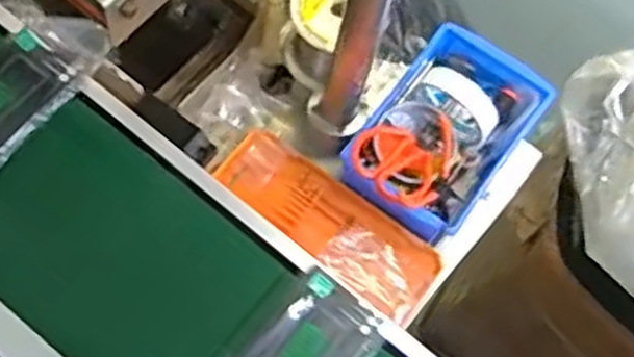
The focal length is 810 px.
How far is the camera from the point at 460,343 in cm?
147.8

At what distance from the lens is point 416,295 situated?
77.9 centimetres

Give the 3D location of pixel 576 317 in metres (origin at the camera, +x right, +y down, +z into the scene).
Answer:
(0.431, 0.234, 1.380)

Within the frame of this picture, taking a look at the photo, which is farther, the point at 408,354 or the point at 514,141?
the point at 514,141

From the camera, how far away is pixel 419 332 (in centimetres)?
149.2

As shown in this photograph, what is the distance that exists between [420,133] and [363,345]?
0.24 m

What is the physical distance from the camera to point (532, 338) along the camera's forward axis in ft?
4.67

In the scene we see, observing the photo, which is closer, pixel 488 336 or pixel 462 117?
pixel 462 117

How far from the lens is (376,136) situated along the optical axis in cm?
79.7

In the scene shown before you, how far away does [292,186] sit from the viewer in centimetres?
82.0

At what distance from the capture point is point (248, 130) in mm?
843

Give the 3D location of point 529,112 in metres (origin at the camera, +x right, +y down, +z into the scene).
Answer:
(0.207, -0.064, 0.814)

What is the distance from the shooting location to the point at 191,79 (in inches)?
33.56

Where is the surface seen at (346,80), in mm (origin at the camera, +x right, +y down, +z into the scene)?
(26, -90, 762)

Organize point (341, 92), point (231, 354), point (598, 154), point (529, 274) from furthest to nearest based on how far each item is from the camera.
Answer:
point (529, 274), point (598, 154), point (341, 92), point (231, 354)

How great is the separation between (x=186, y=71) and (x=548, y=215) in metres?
0.50

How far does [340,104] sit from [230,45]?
0.494 feet

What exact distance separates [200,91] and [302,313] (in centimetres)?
27.7

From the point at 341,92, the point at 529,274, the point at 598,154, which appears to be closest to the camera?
the point at 341,92

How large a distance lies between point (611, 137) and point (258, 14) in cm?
46.0

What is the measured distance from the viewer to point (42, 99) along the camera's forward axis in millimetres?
724

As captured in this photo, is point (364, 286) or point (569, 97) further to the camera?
point (569, 97)

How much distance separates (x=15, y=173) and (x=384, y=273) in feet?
1.12
